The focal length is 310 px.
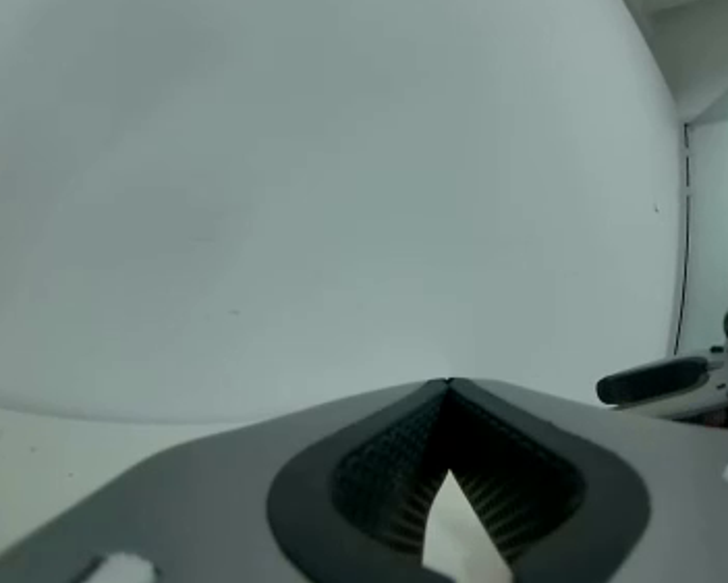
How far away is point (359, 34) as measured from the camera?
400mm

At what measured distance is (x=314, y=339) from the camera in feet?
1.509

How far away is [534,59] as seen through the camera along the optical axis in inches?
22.52

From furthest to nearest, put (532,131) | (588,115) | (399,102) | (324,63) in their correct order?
(588,115)
(532,131)
(399,102)
(324,63)

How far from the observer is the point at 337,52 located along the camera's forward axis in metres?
0.394

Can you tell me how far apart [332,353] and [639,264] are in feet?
4.606

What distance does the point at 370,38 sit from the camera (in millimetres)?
407

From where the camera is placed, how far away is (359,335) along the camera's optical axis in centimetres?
49.0

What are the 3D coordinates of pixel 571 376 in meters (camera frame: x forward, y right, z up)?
(0.825, 0.615, -0.290)

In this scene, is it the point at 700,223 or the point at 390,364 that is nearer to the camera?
the point at 390,364

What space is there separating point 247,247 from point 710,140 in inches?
114.94

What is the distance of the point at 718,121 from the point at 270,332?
298.8 cm

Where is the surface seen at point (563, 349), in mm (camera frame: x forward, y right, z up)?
(781, 554, -188)

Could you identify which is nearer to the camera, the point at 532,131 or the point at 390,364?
the point at 390,364

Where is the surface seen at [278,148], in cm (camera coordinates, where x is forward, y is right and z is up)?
(39.4, -11.9, 18.3)

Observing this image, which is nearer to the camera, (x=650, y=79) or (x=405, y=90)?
(x=405, y=90)

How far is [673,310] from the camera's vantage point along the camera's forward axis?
1.536m

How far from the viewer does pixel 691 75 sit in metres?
1.188

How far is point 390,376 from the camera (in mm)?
525

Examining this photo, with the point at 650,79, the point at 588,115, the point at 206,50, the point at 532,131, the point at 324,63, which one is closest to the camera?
the point at 206,50

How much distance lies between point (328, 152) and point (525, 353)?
2.046 feet

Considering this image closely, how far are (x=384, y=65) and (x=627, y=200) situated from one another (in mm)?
1131

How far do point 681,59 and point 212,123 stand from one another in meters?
3.249
